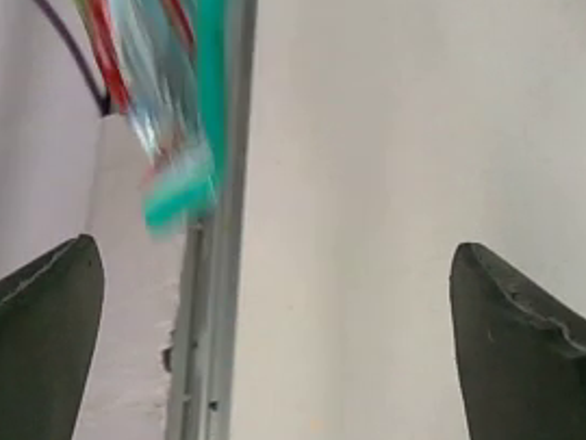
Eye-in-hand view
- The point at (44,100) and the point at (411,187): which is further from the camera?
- The point at (44,100)
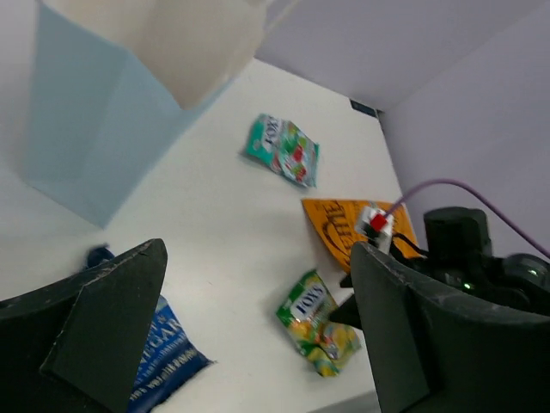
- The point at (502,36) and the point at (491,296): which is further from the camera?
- The point at (502,36)
